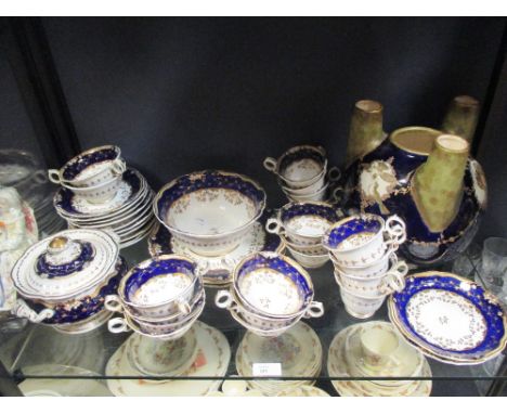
sensor-to-stacked teacup near (270, 294) distance: 93.3 cm.
the saucer near (219, 262) depth estimate: 99.8 cm.
the small teacup near (158, 287) depth from viewpoint: 93.4 cm.
the sugar bowl with lid camera range: 91.7 cm.
